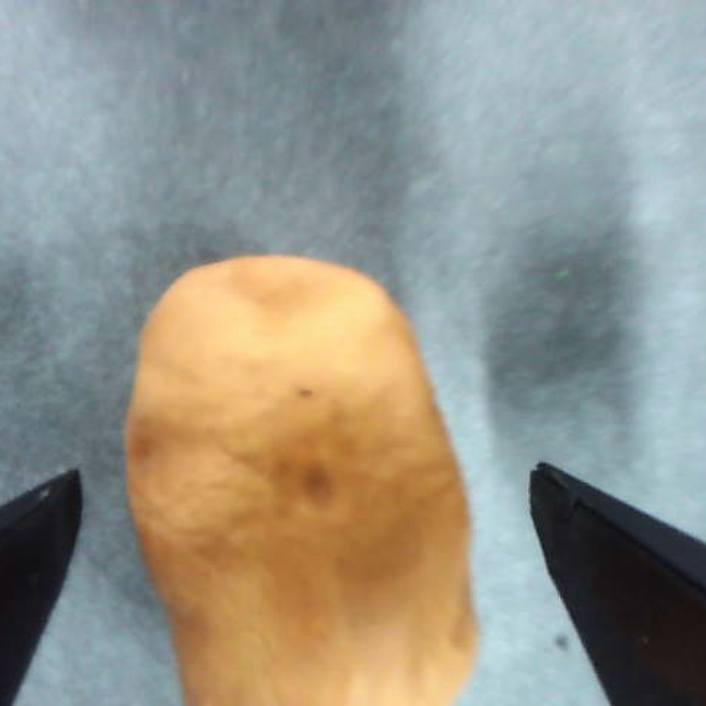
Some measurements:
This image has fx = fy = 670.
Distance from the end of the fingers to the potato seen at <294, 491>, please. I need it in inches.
0.7 in

